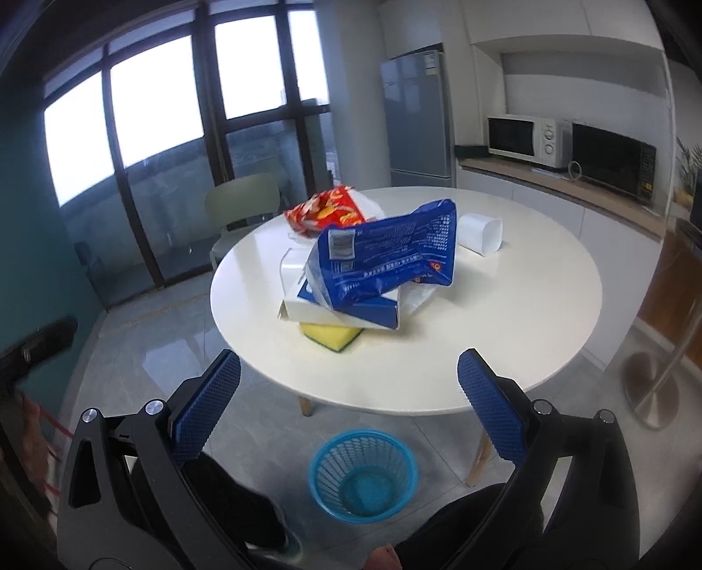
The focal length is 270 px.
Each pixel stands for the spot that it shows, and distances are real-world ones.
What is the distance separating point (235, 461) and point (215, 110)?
2.243 metres

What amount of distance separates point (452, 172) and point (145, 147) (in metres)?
2.271

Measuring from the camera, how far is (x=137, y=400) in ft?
3.315

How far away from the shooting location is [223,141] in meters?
1.753

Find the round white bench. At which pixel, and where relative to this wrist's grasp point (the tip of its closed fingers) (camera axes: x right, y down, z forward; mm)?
(504, 315), offset (186, 8, 156)

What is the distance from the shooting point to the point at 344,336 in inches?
10.81

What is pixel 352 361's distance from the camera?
265 mm

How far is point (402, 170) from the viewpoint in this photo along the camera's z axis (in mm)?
1645

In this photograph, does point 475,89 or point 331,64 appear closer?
point 475,89

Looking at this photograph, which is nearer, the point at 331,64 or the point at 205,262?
the point at 331,64

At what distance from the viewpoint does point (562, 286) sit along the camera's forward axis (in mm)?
310

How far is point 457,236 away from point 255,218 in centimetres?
157.9

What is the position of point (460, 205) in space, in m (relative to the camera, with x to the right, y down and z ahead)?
(0.288, -0.189, 0.637)

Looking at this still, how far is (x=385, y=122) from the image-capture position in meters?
1.713

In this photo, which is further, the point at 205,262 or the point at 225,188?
the point at 205,262

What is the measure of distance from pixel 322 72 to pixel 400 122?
38.31 inches

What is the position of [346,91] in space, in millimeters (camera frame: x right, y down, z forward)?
(-17, -1305, 1560)

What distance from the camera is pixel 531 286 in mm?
322
